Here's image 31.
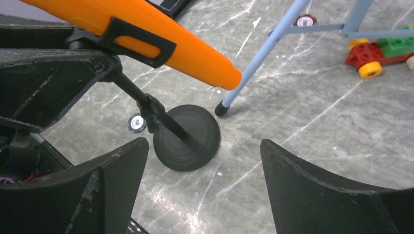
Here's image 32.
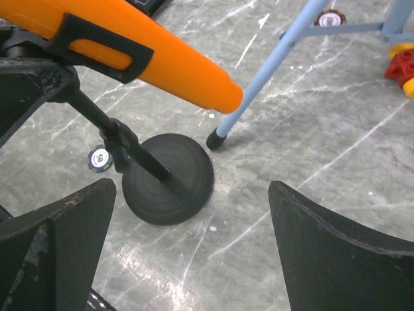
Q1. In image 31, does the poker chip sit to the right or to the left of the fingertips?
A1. left

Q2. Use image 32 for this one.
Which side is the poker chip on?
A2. left

